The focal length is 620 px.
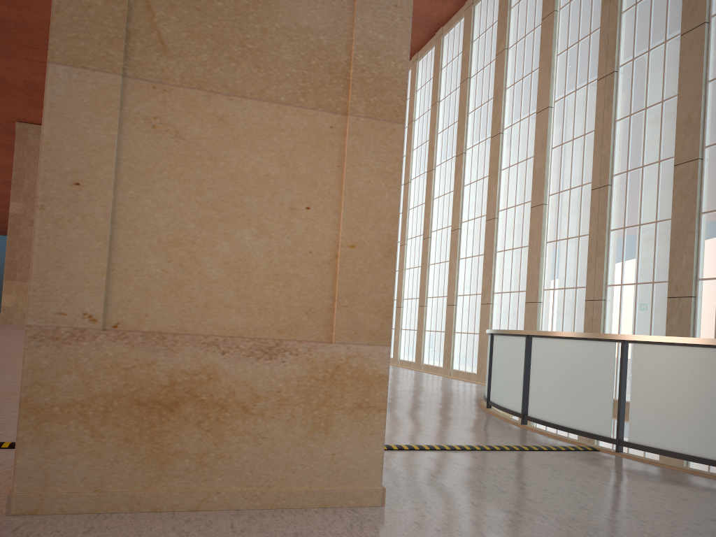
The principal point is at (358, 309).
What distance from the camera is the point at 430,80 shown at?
108 ft

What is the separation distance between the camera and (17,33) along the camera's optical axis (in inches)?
1409

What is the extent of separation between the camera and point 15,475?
4754 mm

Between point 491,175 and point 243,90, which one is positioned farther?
point 491,175

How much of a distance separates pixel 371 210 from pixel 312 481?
2.49 m

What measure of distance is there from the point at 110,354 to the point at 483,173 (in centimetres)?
2372

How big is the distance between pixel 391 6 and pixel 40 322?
13.5 feet

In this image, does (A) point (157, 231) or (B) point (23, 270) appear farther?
(B) point (23, 270)

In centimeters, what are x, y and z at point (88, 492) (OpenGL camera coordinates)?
(-213, -145, -489)

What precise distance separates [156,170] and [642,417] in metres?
7.35

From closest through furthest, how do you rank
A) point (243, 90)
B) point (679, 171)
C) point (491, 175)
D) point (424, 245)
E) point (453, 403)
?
1. point (243, 90)
2. point (453, 403)
3. point (679, 171)
4. point (491, 175)
5. point (424, 245)

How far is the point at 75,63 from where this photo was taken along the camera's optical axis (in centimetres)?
491

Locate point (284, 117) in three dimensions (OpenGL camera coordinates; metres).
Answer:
(-0.64, 1.68, -5.44)

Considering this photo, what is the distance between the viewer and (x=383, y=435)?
223 inches

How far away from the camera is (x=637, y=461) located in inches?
342

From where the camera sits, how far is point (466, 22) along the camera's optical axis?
29042 mm

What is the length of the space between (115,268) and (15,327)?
153 feet

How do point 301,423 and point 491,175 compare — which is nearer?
point 301,423

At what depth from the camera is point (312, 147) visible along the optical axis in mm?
5521

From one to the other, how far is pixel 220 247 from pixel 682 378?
21.5ft

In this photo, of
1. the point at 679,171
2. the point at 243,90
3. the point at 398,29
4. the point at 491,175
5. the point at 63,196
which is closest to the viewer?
the point at 63,196

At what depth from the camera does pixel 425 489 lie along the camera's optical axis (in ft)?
20.7

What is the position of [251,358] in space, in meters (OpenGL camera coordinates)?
(-0.91, -0.42, -5.31)
